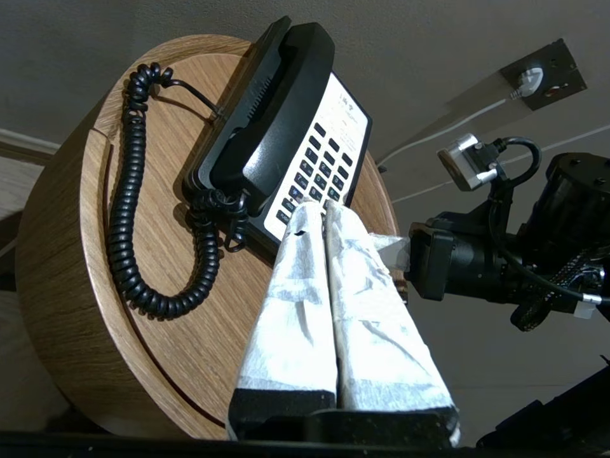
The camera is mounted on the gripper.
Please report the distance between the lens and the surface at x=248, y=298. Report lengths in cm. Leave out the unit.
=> 35.4
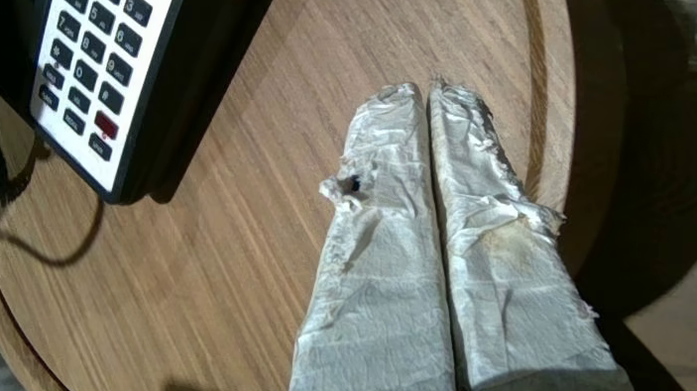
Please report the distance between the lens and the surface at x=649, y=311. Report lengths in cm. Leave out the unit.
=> 79.8
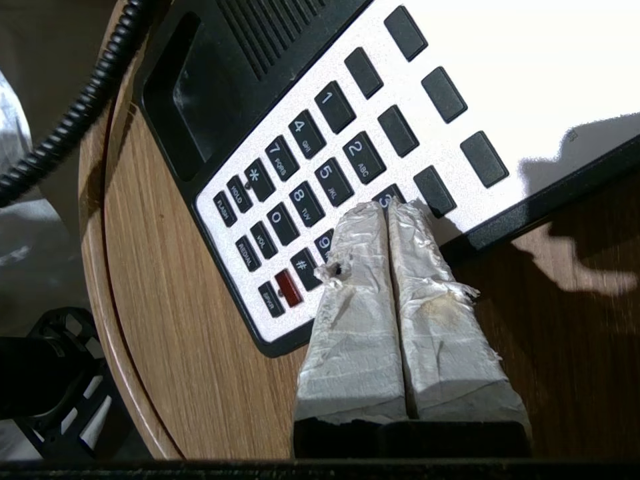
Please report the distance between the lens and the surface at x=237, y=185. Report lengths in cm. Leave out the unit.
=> 17.7
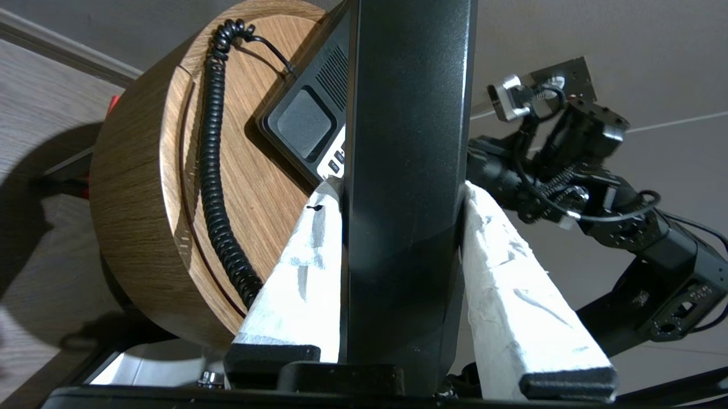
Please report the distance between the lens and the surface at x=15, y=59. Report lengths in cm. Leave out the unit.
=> 65.4
